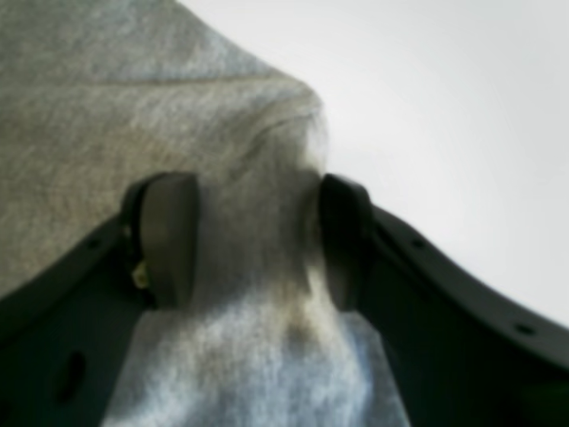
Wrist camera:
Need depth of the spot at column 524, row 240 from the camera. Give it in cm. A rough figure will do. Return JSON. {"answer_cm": 12}
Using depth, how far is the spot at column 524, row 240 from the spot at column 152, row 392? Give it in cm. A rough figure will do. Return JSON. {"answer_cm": 14}
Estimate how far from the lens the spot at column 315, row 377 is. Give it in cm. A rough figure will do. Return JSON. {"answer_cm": 10}
